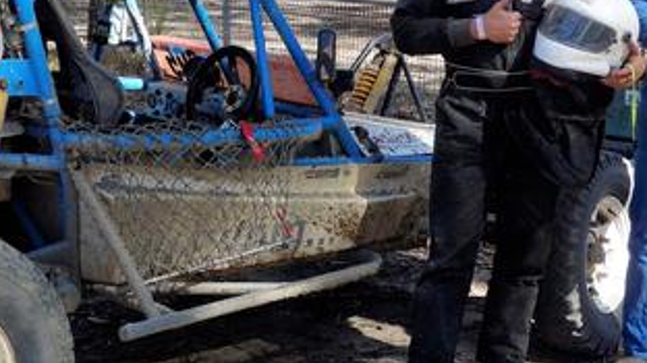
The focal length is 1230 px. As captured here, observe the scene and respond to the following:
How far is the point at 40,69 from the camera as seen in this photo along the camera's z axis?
409cm

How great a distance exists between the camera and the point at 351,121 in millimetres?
6052

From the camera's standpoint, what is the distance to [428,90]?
426 inches

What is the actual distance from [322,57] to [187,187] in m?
0.99

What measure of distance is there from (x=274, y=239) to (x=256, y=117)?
1.67 feet

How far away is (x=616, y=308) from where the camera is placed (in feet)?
18.4

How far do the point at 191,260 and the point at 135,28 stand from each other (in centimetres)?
183

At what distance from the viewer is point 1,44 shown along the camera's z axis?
13.1 ft

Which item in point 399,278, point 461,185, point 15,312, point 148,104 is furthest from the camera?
point 399,278

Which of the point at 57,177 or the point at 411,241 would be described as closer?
the point at 57,177

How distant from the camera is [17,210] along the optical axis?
4.47 meters

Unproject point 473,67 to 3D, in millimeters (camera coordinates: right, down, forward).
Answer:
(541, -413, 4472)

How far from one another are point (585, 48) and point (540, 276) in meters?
0.94

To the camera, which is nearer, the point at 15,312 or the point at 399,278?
the point at 15,312

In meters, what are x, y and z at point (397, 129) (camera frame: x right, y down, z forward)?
(0.35, -0.25, 5.90)

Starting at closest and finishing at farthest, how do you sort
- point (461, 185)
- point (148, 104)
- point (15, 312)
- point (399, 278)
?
point (15, 312)
point (461, 185)
point (148, 104)
point (399, 278)

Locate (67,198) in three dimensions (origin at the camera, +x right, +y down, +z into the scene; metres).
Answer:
(-0.88, 0.06, 4.20)

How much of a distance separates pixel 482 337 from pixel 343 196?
2.60 ft

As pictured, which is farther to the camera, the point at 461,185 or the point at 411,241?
the point at 411,241

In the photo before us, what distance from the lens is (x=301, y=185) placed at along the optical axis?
491 cm

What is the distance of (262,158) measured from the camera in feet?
15.4

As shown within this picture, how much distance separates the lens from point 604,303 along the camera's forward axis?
18.2 ft

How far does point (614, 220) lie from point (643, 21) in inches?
54.0
